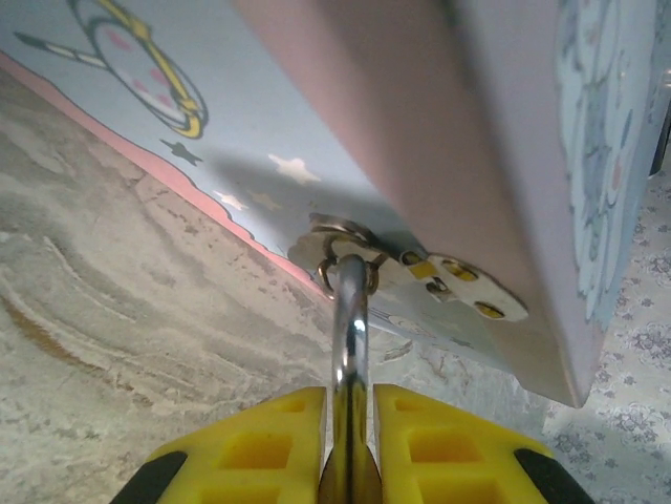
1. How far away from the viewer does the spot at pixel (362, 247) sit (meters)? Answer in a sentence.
The spot at pixel (362, 247) has a depth from the camera of 0.075 meters.
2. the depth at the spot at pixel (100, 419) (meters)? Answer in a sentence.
The range from the camera to the spot at pixel (100, 419) is 0.085 meters.
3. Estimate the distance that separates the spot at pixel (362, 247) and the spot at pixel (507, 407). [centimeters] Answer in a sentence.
The direct distance between the spot at pixel (362, 247) and the spot at pixel (507, 407) works out to 36.4 centimeters.
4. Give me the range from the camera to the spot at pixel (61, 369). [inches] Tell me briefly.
The depth of the spot at pixel (61, 369) is 3.1 inches.
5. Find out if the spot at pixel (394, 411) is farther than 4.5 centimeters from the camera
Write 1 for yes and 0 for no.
1
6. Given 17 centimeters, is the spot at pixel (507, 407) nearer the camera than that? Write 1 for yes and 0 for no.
0
